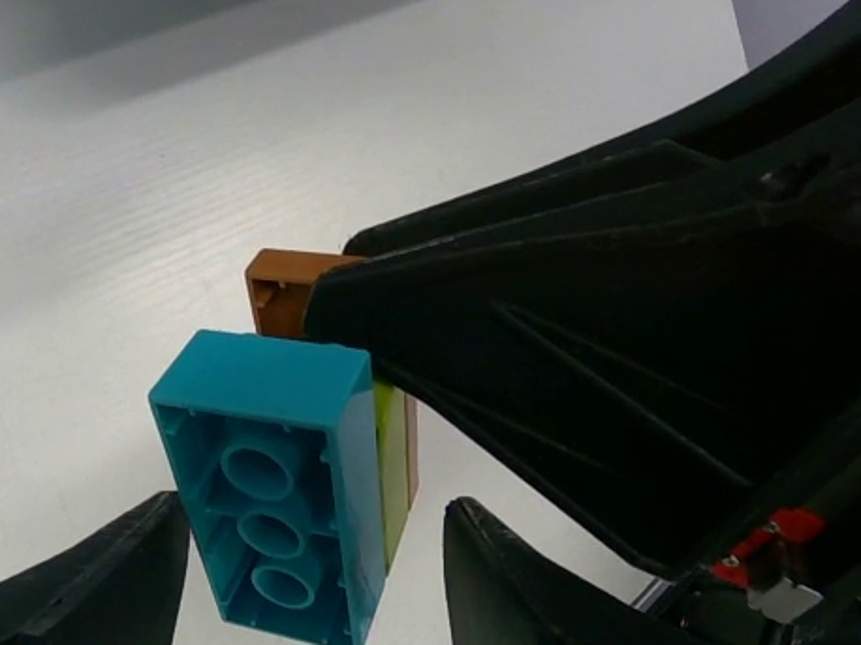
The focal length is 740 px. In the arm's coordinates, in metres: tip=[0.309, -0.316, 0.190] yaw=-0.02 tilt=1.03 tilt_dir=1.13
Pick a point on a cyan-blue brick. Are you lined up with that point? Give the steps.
Cyan-blue brick: pixel (264, 416)
Where the gripper would land if lowered vertically: (310, 510)
Error right in the picture ~ -0.027 m
Error up in the picture ~ 0.017 m
Picture right, in the arm's axes = (cos(yaw), sin(yaw)) = (cos(-0.02), sin(-0.02)) = (1.000, -0.020)
Picture up, in the arm's axes = (-sin(yaw), cos(yaw)) = (0.020, 1.000)
Move = error right * picture right + error up * picture up = -0.027 * (1.000, -0.020) + 0.017 * (0.020, 1.000) = (-0.027, 0.018) m
Goal = tip + move = (0.309, -0.316) + (-0.027, 0.018) = (0.282, -0.298) m
Distance to move = sqrt((-0.027)**2 + 0.018**2) = 0.032 m
Lined up (within 0.02 m)? 0.032 >= 0.02, so no
